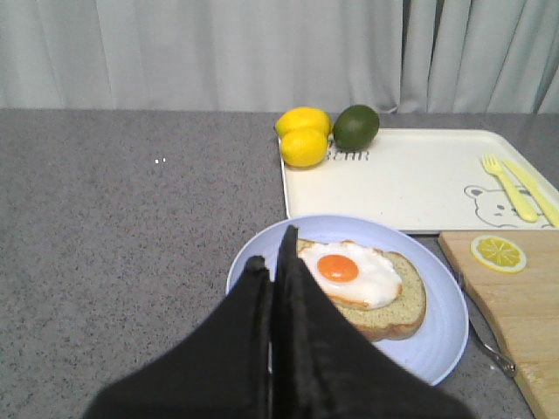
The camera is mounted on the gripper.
width of the green fruit seen at (355, 127) (cm)? Format: JSON
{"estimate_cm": 6.4}

How far back from the lens is the top bread slice seen at (396, 320) (cm)? Format: JSON
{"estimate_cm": 39.1}

